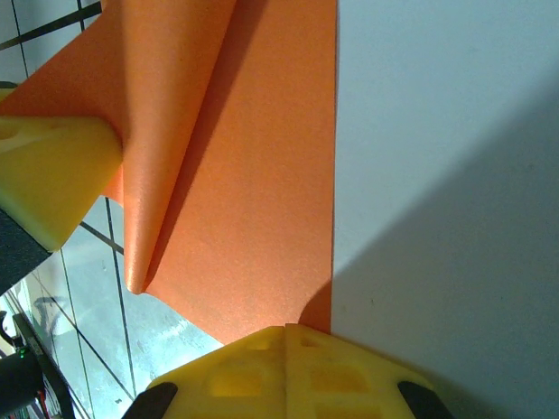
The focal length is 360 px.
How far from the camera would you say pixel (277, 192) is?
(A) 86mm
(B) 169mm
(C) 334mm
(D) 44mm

A

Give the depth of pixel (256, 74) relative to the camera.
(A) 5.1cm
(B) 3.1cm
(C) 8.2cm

C

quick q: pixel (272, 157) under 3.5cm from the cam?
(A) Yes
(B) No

B

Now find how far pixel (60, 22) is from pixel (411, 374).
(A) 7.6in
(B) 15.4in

A

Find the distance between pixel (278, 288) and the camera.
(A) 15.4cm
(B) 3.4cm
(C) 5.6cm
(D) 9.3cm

D

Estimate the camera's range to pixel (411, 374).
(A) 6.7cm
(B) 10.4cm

A

